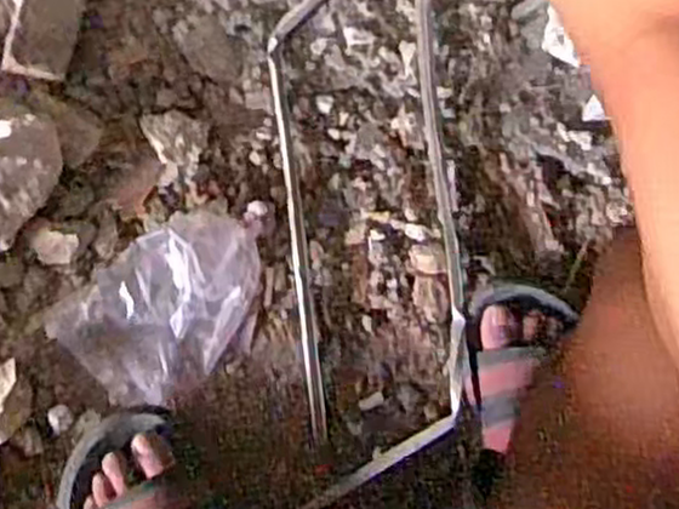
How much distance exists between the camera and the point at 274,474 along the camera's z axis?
695mm

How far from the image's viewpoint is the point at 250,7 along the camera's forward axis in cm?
71.5

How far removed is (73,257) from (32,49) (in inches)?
6.18

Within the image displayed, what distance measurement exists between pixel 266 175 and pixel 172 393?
181 mm

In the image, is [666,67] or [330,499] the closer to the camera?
[666,67]

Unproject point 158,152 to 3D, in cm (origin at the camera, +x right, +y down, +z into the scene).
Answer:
(-13.7, -7.7, 69.1)

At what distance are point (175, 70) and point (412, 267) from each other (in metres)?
0.24

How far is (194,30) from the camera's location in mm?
714

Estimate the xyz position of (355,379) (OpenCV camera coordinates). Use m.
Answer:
(0.013, 0.098, 0.715)

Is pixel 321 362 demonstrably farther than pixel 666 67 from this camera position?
Yes

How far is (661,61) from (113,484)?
51.4cm

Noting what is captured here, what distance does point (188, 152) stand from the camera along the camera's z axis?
69.0 cm

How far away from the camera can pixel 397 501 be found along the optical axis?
0.69 meters

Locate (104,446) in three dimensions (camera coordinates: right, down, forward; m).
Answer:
(-0.173, 0.142, 0.677)

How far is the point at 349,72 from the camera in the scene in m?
0.72

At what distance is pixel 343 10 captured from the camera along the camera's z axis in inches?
28.21

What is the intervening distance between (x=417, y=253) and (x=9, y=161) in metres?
0.31

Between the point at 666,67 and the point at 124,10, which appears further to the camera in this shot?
the point at 124,10

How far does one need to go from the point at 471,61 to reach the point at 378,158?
0.11 m

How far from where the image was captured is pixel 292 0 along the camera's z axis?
28.10 inches

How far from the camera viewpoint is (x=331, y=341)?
2.358 feet
